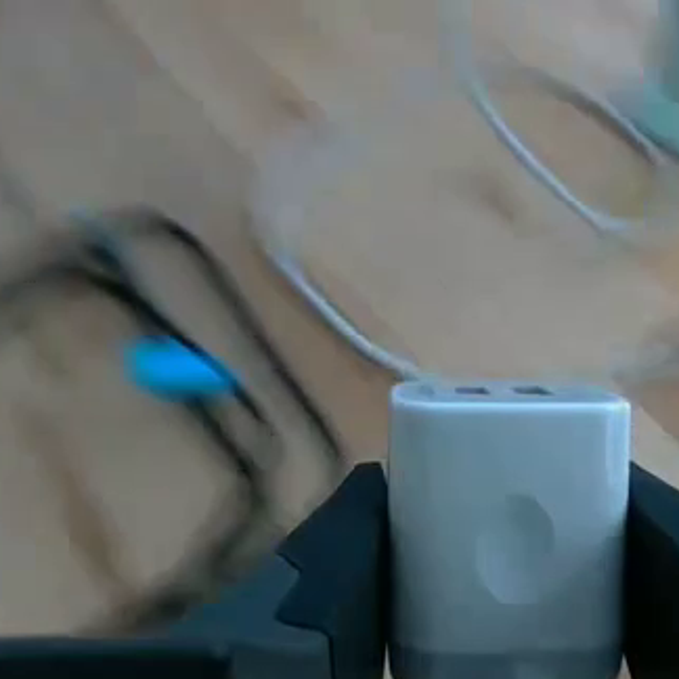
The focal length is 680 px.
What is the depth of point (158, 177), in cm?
31.1
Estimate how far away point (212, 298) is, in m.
0.272
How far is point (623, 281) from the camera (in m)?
0.258
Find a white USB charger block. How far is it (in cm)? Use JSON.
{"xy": [510, 449], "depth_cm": 8.2}
